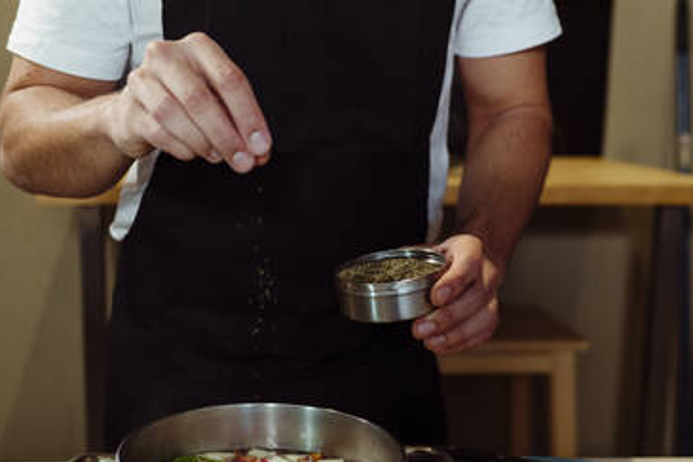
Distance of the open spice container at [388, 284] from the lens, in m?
1.32m
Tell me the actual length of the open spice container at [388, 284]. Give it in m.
0.10m
